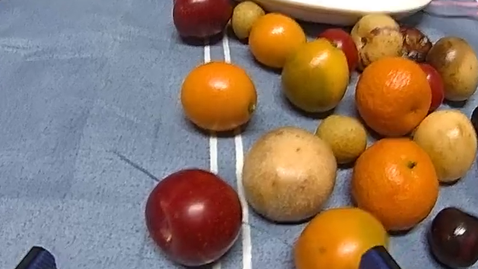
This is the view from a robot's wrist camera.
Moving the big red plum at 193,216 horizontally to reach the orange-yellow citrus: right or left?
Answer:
right
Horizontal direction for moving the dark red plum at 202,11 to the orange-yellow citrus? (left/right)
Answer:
right
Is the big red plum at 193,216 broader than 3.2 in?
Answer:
nope
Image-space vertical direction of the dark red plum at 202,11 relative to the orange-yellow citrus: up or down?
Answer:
up
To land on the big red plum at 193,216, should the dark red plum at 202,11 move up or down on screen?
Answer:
down
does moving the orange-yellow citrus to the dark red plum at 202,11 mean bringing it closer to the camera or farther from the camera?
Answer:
farther
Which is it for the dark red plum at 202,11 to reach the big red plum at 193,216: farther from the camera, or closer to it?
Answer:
closer
